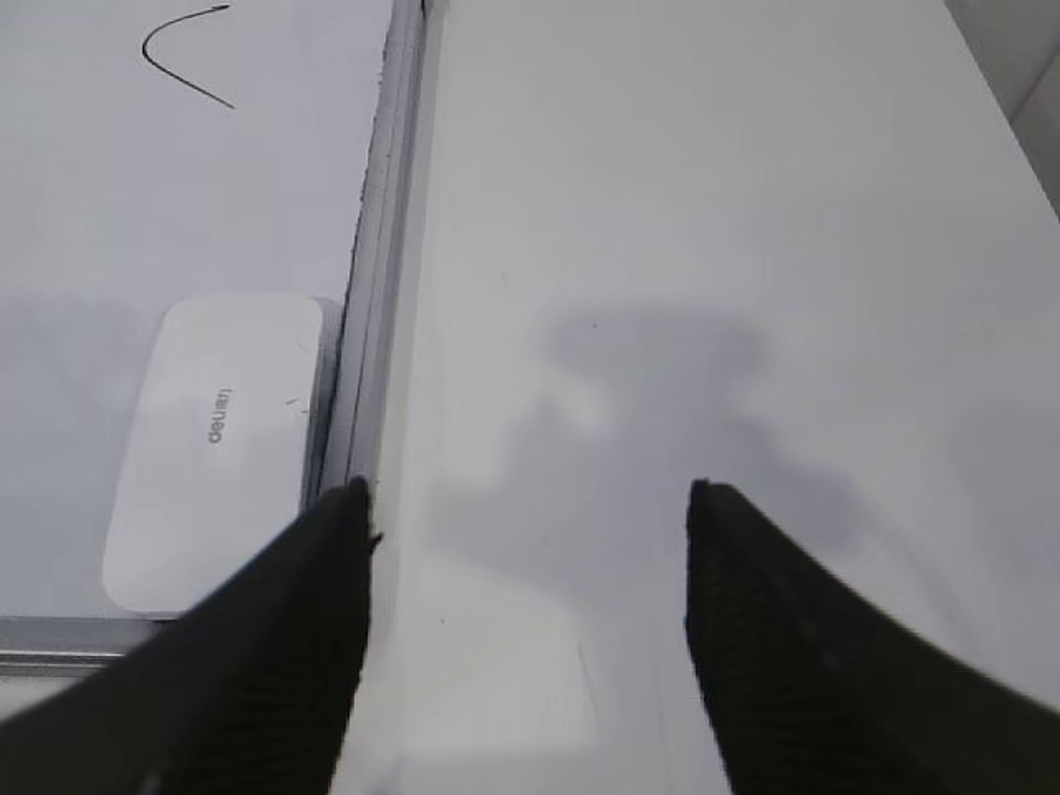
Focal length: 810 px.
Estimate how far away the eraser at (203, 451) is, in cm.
29.0
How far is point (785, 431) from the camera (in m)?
0.356
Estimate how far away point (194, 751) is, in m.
0.062
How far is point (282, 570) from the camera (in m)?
0.092
